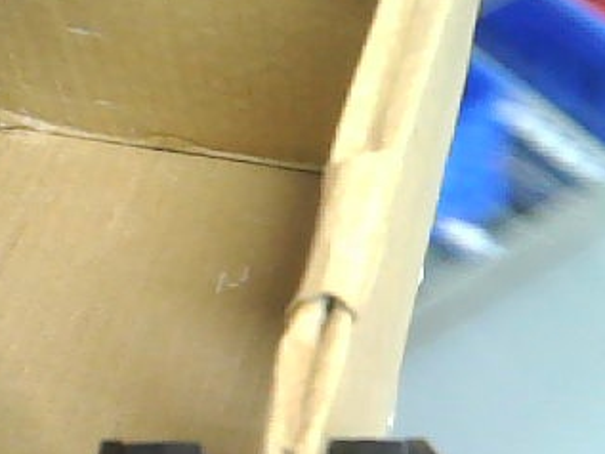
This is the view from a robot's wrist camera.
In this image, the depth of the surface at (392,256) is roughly 13 cm.
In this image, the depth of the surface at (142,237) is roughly 35 cm.
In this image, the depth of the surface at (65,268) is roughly 34 cm.
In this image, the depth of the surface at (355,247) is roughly 11 cm.
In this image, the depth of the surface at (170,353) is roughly 32 cm.
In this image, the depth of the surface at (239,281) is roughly 33 cm.
